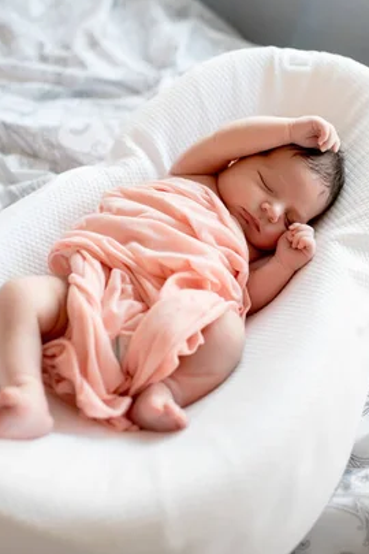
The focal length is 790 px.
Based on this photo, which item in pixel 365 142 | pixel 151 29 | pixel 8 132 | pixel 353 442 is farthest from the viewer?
pixel 151 29

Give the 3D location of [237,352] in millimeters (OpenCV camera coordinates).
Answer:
(66, 94, 999)

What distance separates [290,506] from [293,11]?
53.1 inches

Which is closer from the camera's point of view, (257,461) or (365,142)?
(257,461)

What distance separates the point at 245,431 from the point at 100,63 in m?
1.07

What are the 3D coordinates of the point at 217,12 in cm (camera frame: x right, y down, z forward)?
(9, -68, 200)

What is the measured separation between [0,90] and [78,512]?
1077mm

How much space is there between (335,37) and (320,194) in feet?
2.69

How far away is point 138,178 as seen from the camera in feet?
4.13

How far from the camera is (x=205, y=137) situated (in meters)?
1.20

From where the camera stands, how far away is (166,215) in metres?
1.10

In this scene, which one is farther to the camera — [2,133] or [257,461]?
[2,133]

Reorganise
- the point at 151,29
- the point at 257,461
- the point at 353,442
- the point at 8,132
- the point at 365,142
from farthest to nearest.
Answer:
the point at 151,29 > the point at 8,132 > the point at 365,142 > the point at 353,442 > the point at 257,461

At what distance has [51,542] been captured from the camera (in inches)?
30.3

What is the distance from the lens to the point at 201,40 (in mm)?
1807

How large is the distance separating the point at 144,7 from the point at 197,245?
0.98 metres

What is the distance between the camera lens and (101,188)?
1.22 meters

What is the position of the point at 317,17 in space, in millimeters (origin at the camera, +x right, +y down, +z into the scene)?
(313, -609, 1817)

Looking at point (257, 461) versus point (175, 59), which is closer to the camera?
point (257, 461)

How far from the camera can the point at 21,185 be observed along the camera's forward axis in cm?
140

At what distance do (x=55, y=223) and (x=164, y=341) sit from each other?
12.2 inches

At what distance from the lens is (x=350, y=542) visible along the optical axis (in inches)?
39.9

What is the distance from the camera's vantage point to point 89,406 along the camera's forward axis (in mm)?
913
